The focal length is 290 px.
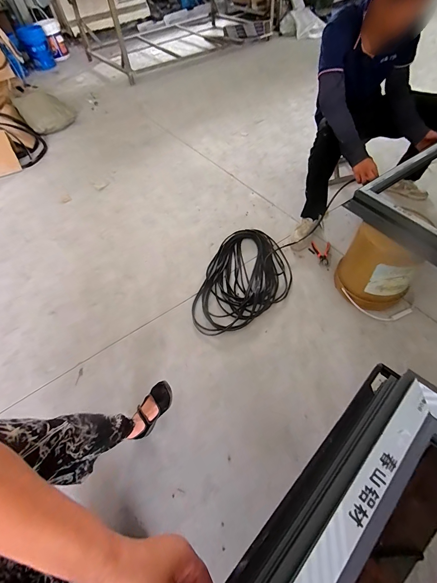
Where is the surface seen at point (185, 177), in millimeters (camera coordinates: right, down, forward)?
(-229, -794, 1997)

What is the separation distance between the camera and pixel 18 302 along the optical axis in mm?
1457

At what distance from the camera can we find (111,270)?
5.182 ft

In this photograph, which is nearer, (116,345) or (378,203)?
(378,203)

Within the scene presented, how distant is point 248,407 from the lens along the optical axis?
1.129 meters

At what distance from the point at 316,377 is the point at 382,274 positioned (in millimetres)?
484

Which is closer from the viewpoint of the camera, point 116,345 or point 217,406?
point 217,406

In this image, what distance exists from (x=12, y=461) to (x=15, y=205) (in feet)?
6.820

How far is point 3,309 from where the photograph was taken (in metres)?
1.434

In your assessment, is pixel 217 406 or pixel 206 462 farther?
pixel 217 406

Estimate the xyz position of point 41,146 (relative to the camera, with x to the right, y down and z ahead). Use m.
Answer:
(-1.447, -1.186, 2.337)

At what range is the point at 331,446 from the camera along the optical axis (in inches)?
13.52

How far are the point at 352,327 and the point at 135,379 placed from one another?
970mm

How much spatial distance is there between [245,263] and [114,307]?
2.308ft

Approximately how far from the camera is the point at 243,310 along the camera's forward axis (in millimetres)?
1322

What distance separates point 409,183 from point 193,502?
186.7 centimetres

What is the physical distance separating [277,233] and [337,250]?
33.6 centimetres

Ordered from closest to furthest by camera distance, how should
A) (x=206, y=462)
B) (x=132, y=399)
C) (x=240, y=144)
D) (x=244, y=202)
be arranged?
(x=206, y=462) < (x=132, y=399) < (x=244, y=202) < (x=240, y=144)

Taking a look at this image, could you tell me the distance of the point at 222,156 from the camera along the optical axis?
2092 millimetres

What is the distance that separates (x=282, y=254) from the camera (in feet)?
4.874

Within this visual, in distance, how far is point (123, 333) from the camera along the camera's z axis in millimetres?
1340

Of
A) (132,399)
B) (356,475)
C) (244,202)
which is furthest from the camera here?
(244,202)

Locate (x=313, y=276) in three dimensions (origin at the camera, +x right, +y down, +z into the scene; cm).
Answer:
(46.9, -7.4, 141.6)
